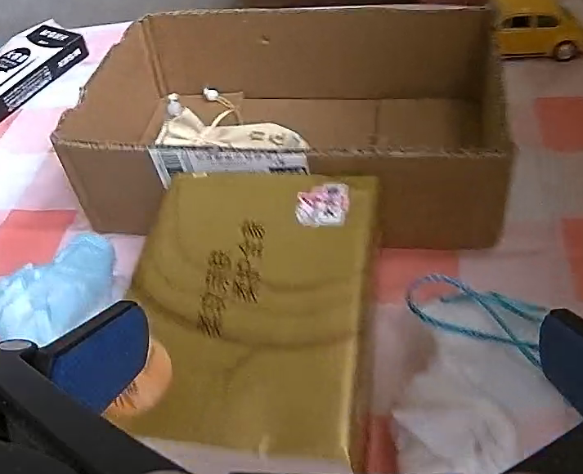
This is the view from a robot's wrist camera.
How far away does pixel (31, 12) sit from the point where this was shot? Close to 142 cm.
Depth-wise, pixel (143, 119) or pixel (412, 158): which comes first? Should be pixel (412, 158).
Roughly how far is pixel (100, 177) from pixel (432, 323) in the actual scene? Roughly 18 cm in a straight line.
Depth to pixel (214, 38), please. Around 38 cm.
